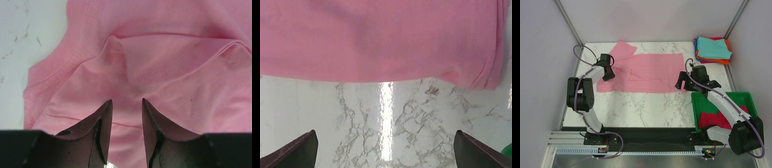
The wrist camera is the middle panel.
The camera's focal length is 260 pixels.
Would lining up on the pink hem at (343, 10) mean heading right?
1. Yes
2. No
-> 2
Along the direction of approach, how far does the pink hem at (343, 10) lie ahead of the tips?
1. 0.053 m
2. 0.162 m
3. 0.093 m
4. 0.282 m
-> 2
